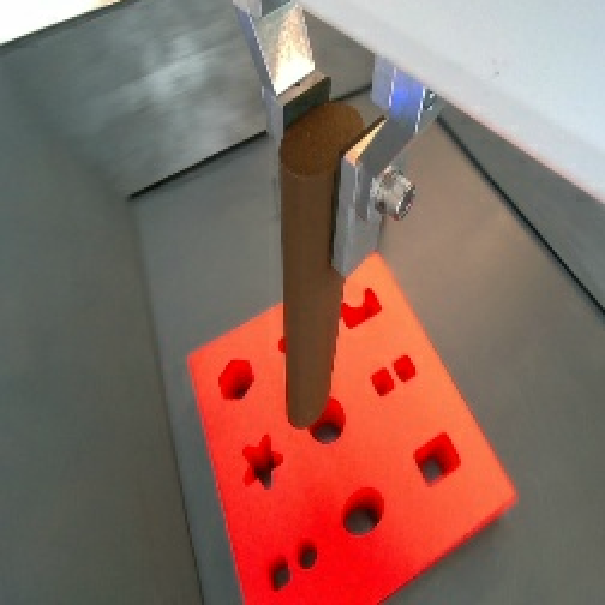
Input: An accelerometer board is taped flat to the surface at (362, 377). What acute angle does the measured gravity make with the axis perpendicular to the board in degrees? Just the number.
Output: 1
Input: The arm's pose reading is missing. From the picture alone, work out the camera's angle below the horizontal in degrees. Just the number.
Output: 54
